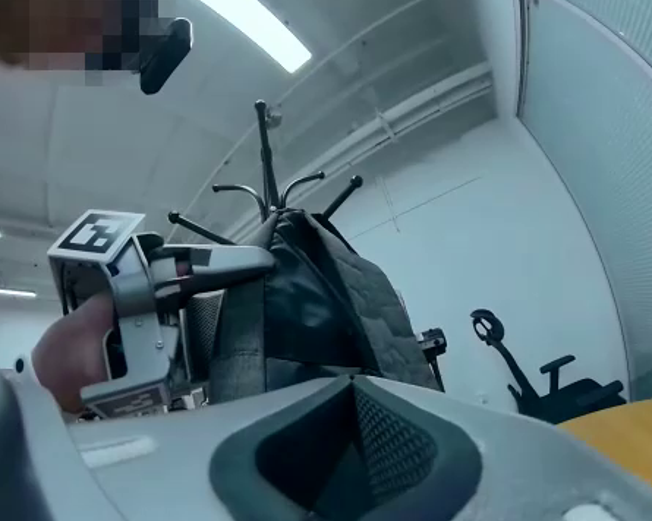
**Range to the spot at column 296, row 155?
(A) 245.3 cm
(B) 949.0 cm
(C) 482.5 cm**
(A)

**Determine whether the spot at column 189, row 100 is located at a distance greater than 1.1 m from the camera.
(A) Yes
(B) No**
(A)

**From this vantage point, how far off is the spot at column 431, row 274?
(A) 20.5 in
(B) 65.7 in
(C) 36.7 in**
(B)

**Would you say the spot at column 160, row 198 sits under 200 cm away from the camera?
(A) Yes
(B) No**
(B)

